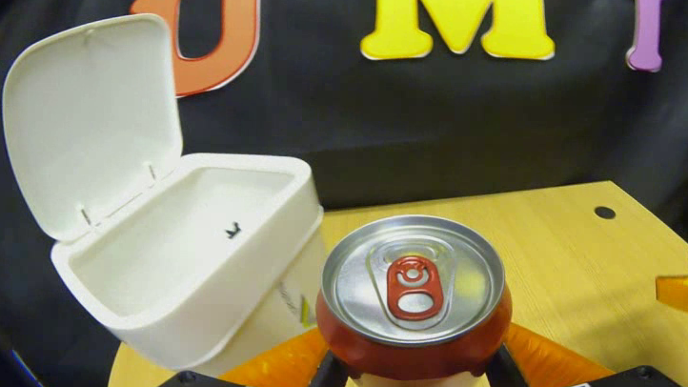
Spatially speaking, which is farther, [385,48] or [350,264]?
[385,48]

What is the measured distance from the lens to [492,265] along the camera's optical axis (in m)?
0.092

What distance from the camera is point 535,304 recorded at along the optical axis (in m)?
0.344

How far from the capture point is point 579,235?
44.1cm

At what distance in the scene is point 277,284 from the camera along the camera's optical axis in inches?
7.54

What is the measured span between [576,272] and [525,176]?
25.7 centimetres

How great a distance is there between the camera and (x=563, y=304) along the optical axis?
1.071ft

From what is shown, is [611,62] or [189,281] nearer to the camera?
[189,281]

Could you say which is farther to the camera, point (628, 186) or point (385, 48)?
point (628, 186)

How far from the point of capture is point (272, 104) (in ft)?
1.560

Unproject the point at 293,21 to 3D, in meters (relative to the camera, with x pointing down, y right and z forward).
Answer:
(-0.302, -0.099, 0.408)

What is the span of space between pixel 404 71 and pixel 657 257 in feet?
2.074

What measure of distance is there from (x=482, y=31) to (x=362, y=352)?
19.92 inches

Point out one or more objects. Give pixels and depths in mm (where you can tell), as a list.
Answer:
- wooden table (577, 266): 378 mm
- red pop can (413, 294): 90 mm
- white garbage bin (195, 275)

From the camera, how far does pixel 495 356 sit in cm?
9.6

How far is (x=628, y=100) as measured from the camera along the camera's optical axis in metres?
0.403

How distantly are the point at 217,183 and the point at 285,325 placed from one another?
168mm

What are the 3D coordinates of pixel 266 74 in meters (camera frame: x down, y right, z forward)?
(-0.213, -0.136, 0.452)
